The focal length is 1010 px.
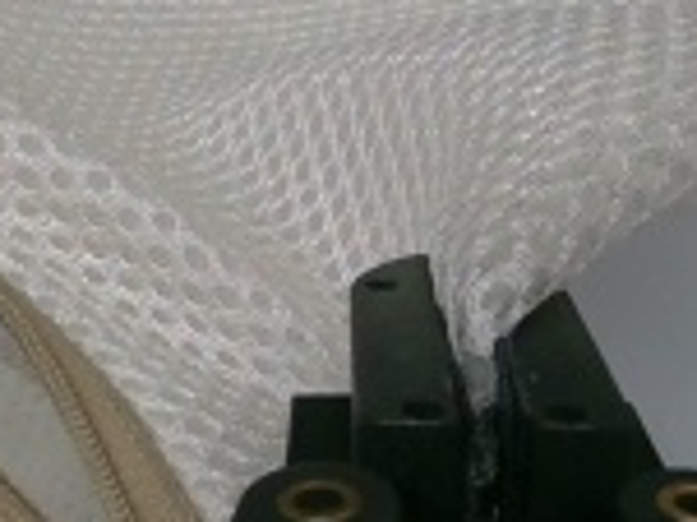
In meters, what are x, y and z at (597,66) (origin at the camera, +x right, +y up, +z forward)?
(0.034, 0.027, 0.139)

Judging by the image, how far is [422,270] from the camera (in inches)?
4.34

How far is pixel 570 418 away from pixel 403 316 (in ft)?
0.071

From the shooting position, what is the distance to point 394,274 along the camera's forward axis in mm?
109

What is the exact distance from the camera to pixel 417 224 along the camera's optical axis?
5.40 inches

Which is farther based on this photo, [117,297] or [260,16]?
[260,16]

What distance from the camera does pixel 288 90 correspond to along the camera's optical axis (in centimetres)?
17.8

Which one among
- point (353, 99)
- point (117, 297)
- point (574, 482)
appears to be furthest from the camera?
point (353, 99)

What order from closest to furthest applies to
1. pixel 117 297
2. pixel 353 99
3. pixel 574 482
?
1. pixel 574 482
2. pixel 117 297
3. pixel 353 99

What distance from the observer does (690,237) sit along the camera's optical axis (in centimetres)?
18.7

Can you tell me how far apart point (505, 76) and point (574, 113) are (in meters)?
0.025

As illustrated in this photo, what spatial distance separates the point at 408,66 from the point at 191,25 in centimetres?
5.5

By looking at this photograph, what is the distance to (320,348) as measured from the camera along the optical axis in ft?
0.382

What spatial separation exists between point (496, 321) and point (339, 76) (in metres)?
0.086

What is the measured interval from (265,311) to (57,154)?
43 millimetres

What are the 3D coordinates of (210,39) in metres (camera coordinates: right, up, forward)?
(-0.027, 0.043, 0.198)

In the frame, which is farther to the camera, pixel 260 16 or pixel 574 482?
pixel 260 16

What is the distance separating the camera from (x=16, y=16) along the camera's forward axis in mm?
199

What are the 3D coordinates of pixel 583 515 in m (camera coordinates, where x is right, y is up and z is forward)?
(0.018, -0.020, 0.077)

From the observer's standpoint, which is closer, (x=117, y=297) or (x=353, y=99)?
(x=117, y=297)

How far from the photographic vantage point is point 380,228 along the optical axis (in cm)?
14.5

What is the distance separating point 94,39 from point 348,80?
0.057 meters

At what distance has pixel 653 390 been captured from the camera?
174 millimetres
